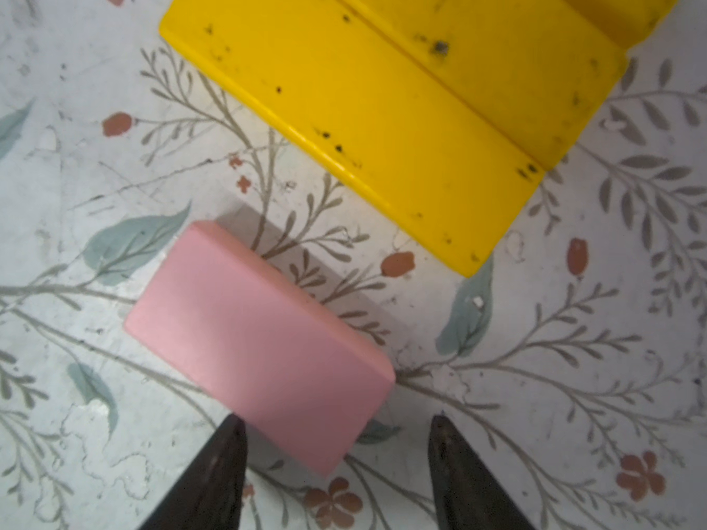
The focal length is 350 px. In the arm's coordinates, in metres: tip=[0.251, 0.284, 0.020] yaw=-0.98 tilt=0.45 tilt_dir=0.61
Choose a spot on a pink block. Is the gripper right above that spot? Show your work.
Pink block: pixel (294, 371)
Where the gripper would land: (339, 441)
Error right in the image ~ -0.010 m
Error up in the image ~ 0.022 m
Image right, in the arm's axes = (cos(yaw), sin(yaw)) = (cos(-0.98), sin(-0.98)) = (0.557, -0.830)
Image up, in the arm's axes = (-sin(yaw), cos(yaw)) = (0.830, 0.557)
Move = error right * image right + error up * image up = -0.010 * (0.557, -0.830) + 0.022 * (0.830, 0.557) = (0.013, 0.021) m
Goal = tip + move = (0.251, 0.284) + (0.013, 0.021) = (0.264, 0.305) m
Length of the move = sqrt(0.013**2 + 0.021**2) = 0.025 m
Lined up (within 0.02 m)? 0.025 >= 0.02, so no
